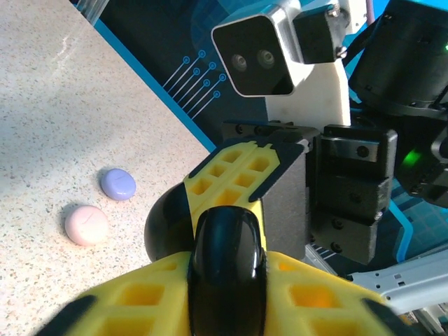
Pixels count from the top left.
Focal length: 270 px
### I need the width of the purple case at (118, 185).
1.9 inches.

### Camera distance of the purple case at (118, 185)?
14.9 inches.

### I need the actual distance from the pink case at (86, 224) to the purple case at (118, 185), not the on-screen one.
3.2 inches.

